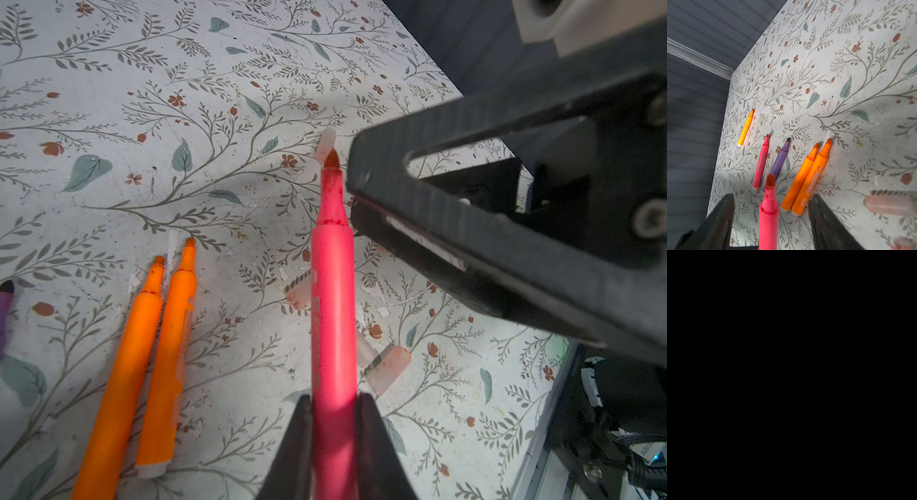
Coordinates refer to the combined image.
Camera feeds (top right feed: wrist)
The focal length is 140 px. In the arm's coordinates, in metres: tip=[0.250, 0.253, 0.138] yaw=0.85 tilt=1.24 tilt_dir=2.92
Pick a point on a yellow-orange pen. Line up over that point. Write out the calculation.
Yellow-orange pen: pixel (745, 127)
Going straight down, the gripper lands at: (771, 202)
Gap right in the image ≈ -0.280 m
Gap up in the image ≈ 0.200 m
Image right, in the arm's axes = (cos(yaw), sin(yaw)) = (cos(0.85), sin(0.85)) = (0.660, 0.751)
Image up, in the arm's axes = (-sin(yaw), cos(yaw)) = (-0.751, 0.660)
Move = gap right · image right + gap up · image up = -0.280 · (0.660, 0.751) + 0.200 · (-0.751, 0.660) = (-0.335, -0.078) m
Goal = tip + move = (0.250, 0.253) + (-0.335, -0.078) = (-0.085, 0.175) m
Distance to move = √((-0.335)² + (-0.078)²) = 0.344 m
Lined up already (within 0.02 m)? 0.344 ≥ 0.02, so no
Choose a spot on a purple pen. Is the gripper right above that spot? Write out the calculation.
Purple pen: pixel (780, 158)
Going straight down, the gripper lands at: (771, 202)
Gap right in the image ≈ -0.121 m (measured in the arm's xy plane; from this camera angle, the point appears right of the landing spot)
Gap up in the image ≈ 0.074 m
Image right, in the arm's axes = (cos(yaw), sin(yaw)) = (cos(0.85), sin(0.85)) = (0.660, 0.751)
Image up, in the arm's axes = (-sin(yaw), cos(yaw)) = (-0.751, 0.660)
Move = gap right · image right + gap up · image up = -0.121 · (0.660, 0.751) + 0.074 · (-0.751, 0.660) = (-0.135, -0.042) m
Goal = tip + move = (0.250, 0.253) + (-0.135, -0.042) = (0.115, 0.211) m
Distance to move = √((-0.135)² + (-0.042)²) = 0.141 m
Lined up (within 0.02 m)? 0.141 ≥ 0.02, so no
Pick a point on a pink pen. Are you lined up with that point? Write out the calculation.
Pink pen: pixel (762, 162)
Going straight down, the gripper lands at: (771, 202)
Gap right in the image ≈ -0.190 m
Gap up in the image ≈ 0.082 m
Image right, in the arm's axes = (cos(yaw), sin(yaw)) = (cos(0.85), sin(0.85)) = (0.660, 0.751)
Image up, in the arm's axes = (-sin(yaw), cos(yaw)) = (-0.751, 0.660)
Move = gap right · image right + gap up · image up = -0.190 · (0.660, 0.751) + 0.082 · (-0.751, 0.660) = (-0.187, -0.089) m
Goal = tip + move = (0.250, 0.253) + (-0.187, -0.089) = (0.063, 0.164) m
Distance to move = √((-0.187)² + (-0.089)²) = 0.207 m
Lined up (within 0.02 m)? 0.207 ≥ 0.02, so no
